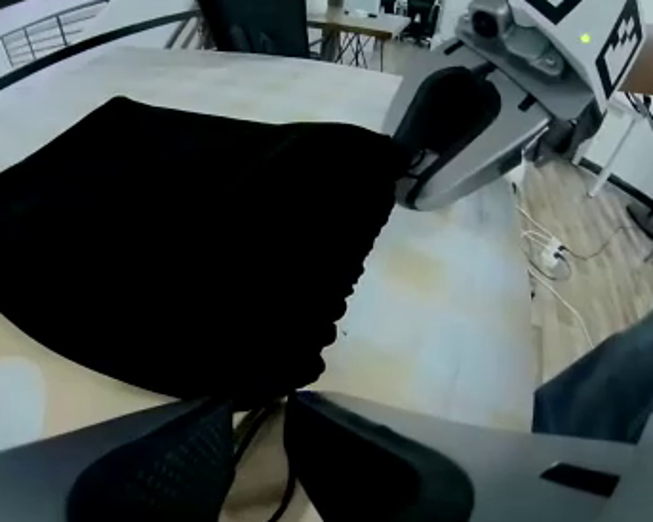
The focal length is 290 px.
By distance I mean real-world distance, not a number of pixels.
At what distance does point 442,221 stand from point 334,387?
13.3 cm

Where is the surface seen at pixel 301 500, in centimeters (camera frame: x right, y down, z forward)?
(-0.5, 8.8, 8.9)

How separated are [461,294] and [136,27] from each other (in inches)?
41.40

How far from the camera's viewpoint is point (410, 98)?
0.186m

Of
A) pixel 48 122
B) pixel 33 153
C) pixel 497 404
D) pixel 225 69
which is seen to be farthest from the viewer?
pixel 225 69

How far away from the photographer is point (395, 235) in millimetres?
180

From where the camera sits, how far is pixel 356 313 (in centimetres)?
14.2

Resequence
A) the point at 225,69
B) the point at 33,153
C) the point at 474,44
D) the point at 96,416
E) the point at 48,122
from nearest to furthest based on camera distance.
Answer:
the point at 96,416, the point at 474,44, the point at 33,153, the point at 48,122, the point at 225,69

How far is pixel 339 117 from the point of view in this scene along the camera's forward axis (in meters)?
0.282

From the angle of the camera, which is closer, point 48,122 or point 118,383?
point 118,383

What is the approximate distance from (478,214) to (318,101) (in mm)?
210

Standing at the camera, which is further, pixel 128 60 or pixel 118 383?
pixel 128 60

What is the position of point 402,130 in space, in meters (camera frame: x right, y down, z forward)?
(0.054, -0.088, 0.189)

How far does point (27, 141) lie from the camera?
0.206m

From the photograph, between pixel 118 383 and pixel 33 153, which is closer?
pixel 118 383

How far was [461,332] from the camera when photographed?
0.472ft

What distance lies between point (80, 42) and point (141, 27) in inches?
8.67

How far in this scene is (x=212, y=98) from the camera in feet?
0.953

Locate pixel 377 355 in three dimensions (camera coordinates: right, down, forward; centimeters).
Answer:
(2.4, 4.2, 13.0)

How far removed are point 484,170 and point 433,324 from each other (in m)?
0.086

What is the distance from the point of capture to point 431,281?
16.1 cm

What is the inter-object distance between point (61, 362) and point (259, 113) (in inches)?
10.83

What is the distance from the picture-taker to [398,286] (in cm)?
15.6
